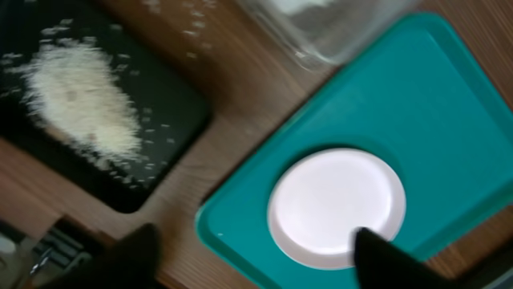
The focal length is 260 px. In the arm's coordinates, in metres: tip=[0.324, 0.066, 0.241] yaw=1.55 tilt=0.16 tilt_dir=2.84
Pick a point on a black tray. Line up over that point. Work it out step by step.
Black tray: pixel (159, 91)
Going straight down, the gripper lands at: (248, 113)
Gap right in the image ≈ -0.110 m
Gap up in the image ≈ 0.027 m
Image right, in the arm's axes = (cos(yaw), sin(yaw)) = (cos(1.55), sin(1.55)) = (0.021, 1.000)
Image up, in the arm's axes = (-sin(yaw), cos(yaw)) = (-1.000, 0.021)
Move = gap right × image right + gap up × image up = -0.110 × (0.021, 1.000) + 0.027 × (-1.000, 0.021) = (-0.029, -0.109) m
New position = tip + move = (0.324, 0.066) + (-0.029, -0.109) = (0.295, -0.043) m
Length of the move = √((-0.029)² + (-0.109)²) = 0.113 m
Lined up to begin with (within 0.02 m)? 0.113 ≥ 0.02, so no
